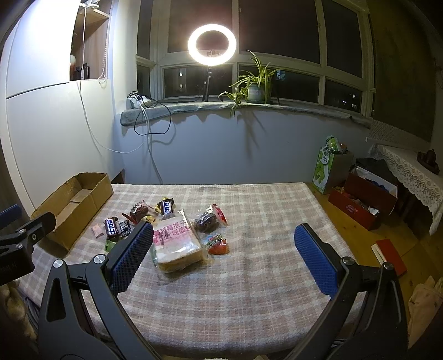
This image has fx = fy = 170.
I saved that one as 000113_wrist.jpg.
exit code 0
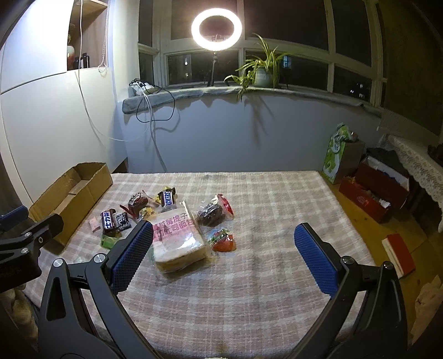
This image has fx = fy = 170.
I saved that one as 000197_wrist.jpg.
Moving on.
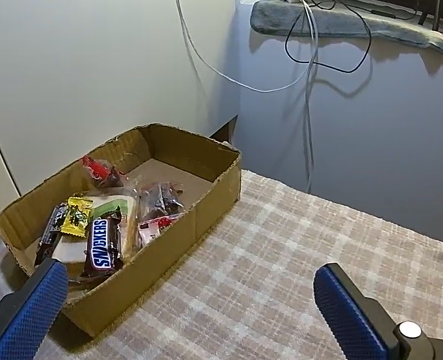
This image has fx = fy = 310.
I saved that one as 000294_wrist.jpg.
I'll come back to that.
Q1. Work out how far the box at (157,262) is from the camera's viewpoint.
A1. Approximately 27.3 centimetres

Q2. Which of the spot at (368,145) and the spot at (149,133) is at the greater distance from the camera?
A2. The spot at (368,145)

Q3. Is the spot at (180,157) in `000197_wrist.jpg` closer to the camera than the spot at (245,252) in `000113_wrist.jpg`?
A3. No

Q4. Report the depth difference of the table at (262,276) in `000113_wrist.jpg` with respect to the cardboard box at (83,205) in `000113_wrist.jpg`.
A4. Approximately -6.3 centimetres

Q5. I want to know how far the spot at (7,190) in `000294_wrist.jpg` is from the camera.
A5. Approximately 32.4 centimetres

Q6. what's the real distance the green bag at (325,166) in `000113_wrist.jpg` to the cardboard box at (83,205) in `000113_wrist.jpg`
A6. Approximately 104.1 centimetres

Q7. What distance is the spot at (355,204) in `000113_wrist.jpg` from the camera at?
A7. Approximately 63.1 centimetres

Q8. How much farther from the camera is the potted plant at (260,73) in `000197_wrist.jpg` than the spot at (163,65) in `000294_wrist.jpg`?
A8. 23.5 centimetres

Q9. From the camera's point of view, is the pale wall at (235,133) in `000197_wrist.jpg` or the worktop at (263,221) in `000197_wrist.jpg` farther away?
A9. The pale wall

